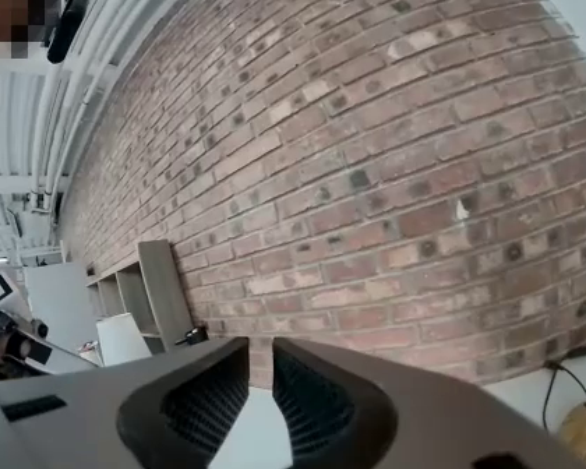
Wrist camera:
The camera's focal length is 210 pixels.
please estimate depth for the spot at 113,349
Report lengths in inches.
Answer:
About 17 in
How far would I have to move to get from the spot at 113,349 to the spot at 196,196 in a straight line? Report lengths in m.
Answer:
About 0.55 m
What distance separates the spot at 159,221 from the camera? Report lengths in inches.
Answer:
About 29 in
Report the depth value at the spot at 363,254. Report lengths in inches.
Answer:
About 17 in
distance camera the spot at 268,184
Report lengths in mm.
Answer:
About 521 mm
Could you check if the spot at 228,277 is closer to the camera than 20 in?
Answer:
No
